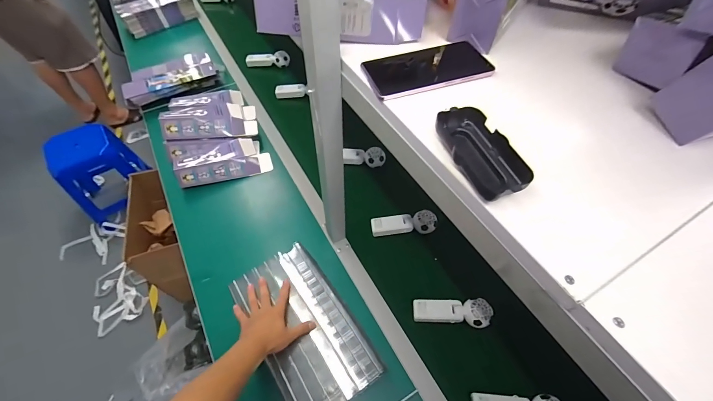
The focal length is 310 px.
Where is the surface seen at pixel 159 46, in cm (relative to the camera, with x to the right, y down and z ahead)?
(-87.1, -67.8, 138.0)

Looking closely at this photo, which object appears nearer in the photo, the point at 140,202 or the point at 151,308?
the point at 140,202

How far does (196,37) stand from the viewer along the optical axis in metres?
1.411

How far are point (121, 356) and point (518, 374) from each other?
147.3 cm

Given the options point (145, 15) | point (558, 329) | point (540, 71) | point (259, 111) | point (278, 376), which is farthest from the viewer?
point (145, 15)

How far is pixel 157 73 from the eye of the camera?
1097mm

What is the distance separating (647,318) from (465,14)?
1.706ft

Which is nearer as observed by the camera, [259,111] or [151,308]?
[259,111]

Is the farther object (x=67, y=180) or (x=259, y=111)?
(x=67, y=180)

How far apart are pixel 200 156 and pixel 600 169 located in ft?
3.055

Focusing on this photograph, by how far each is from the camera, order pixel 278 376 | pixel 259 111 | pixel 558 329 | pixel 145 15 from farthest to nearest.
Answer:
pixel 145 15
pixel 259 111
pixel 278 376
pixel 558 329

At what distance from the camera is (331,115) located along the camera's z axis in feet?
1.599

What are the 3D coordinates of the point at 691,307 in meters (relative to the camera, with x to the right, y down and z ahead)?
(0.430, 0.137, 0.402)

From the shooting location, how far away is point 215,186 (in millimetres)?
922

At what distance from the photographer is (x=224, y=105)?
0.983m

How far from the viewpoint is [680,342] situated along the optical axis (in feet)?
1.472

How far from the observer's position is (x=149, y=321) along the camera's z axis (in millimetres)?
1359

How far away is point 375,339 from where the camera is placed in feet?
2.286

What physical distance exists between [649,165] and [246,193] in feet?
2.913

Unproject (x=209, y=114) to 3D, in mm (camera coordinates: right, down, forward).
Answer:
(-446, -261, 946)

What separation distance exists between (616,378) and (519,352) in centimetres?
45.8

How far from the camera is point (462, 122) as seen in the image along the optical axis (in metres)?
0.339

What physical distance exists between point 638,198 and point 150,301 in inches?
66.35
